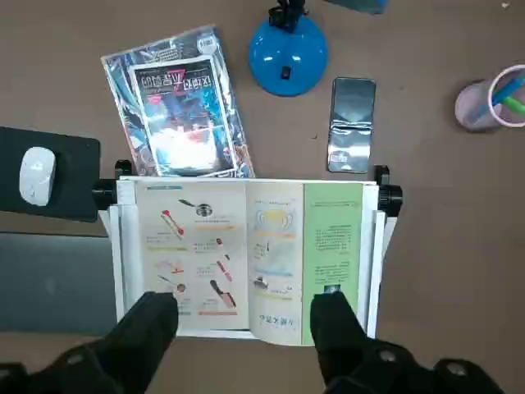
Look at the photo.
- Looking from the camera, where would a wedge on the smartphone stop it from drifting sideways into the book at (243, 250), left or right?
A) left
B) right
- A
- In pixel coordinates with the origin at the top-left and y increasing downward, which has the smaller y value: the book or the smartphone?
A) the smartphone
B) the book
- A
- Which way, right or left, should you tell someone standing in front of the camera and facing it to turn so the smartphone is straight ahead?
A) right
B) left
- B
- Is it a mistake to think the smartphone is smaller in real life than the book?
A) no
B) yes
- A
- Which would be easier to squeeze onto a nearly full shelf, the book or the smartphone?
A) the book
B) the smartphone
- B
